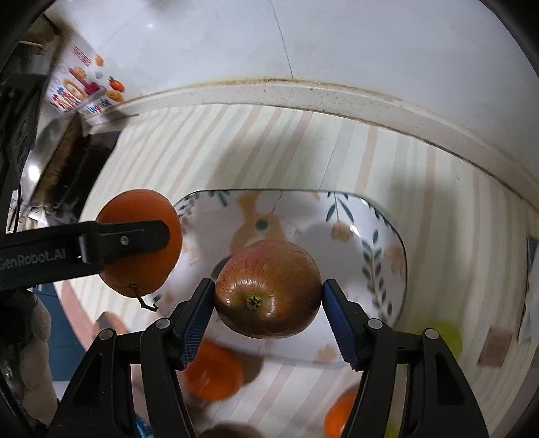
(1) Which of the striped tablecloth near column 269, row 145 and the reddish apple is at the front, depth-wise?
Solution: The reddish apple
(2) width of the reddish apple?
Solution: 2.2 inches
(3) Looking at this photo, is the white ledge or the plate farther from where the picture was taken?
Solution: The white ledge
